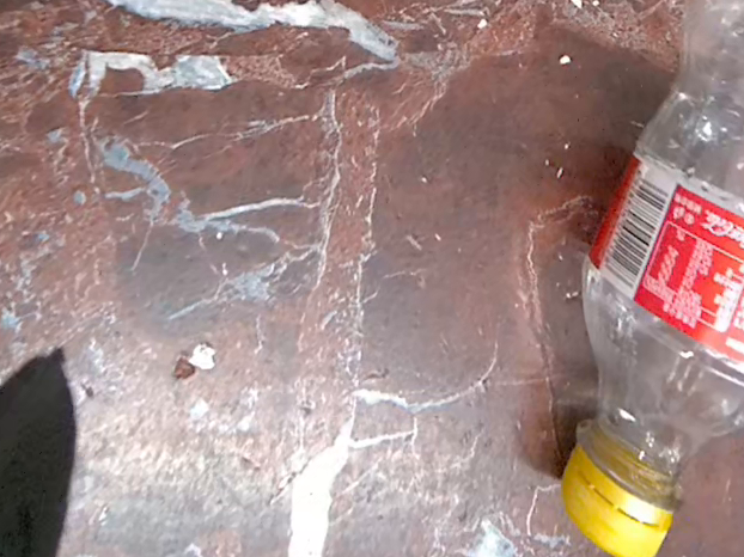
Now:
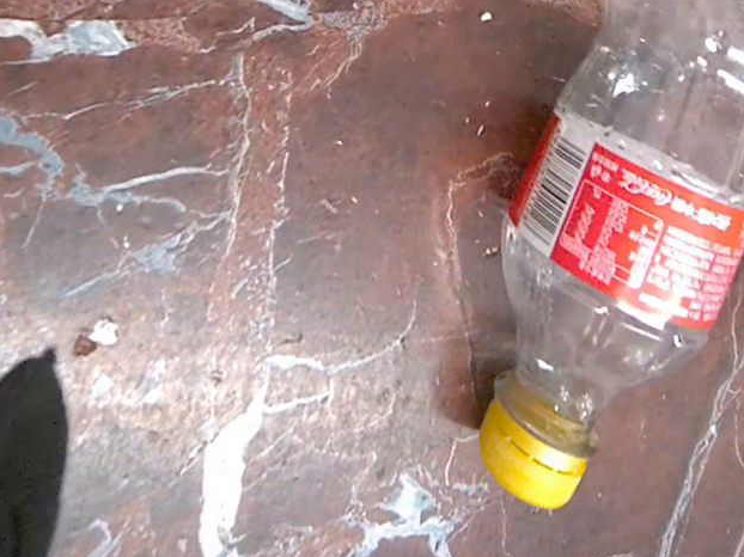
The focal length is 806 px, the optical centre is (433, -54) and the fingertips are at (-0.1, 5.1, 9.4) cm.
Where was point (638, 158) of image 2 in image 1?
[722, 200]
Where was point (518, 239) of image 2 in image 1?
[600, 282]
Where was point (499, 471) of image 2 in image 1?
[583, 520]
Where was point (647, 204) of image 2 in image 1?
[732, 247]
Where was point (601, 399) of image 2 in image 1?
[687, 448]
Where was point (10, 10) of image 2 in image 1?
[126, 44]
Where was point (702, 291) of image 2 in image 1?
out of view
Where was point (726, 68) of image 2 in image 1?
out of view
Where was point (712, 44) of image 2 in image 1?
out of view
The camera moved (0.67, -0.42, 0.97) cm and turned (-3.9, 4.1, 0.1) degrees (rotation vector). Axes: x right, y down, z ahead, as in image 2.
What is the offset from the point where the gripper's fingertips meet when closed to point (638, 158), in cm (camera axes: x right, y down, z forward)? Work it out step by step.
Match in image 1: (722, 200)
Lens distortion: small, but non-square pixels can throw off triangulation
Depth by eye ≈ 20.6 cm
Right of the camera ≈ 5.2 cm
Down from the camera ≈ 5.1 cm
Offset = (right, down, depth) - fingertips = (5.2, 5.1, 20.6) - (-0.1, 5.1, 9.4) = (5.3, 0.0, 11.2) cm
Between the fingers? no
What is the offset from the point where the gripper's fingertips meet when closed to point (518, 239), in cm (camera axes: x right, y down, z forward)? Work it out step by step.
Match in image 1: (600, 282)
Lens distortion: small, but non-square pixels can throw off triangulation
Depth by eye ≈ 22.3 cm
Right of the camera ≈ 2.3 cm
Down from the camera ≈ 7.6 cm
Offset = (right, down, depth) - fingertips = (2.3, 7.6, 22.3) - (-0.1, 5.1, 9.4) = (2.4, 2.5, 12.9) cm
Between the fingers? no
